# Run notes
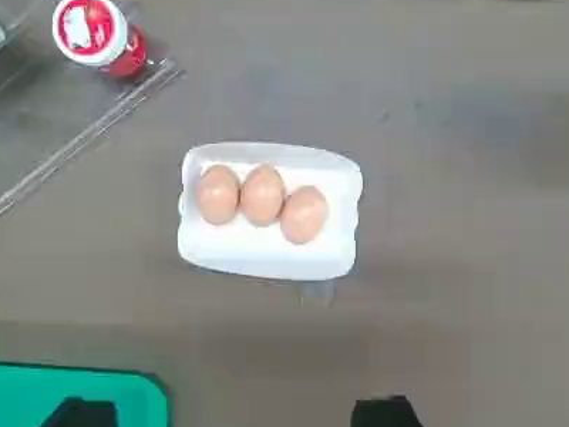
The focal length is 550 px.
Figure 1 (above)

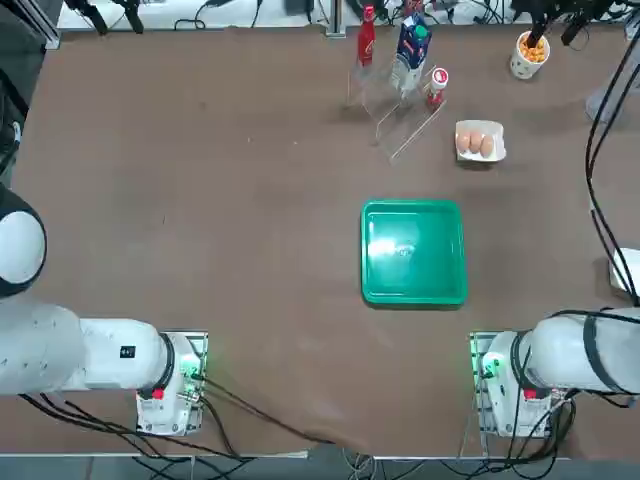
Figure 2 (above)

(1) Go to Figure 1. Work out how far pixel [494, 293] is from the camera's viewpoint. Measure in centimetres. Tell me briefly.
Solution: That's 57.0 centimeters.
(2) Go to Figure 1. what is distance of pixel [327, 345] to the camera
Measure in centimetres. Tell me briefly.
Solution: The depth is 57.4 centimeters.
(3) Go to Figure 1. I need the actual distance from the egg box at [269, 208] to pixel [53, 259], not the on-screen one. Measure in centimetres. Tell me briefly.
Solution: About 23.7 centimeters.
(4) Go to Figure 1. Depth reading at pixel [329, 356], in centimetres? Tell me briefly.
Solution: 57.5 centimeters or so.
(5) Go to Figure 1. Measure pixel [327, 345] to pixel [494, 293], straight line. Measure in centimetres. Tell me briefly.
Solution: Somewhere around 18.0 centimeters.
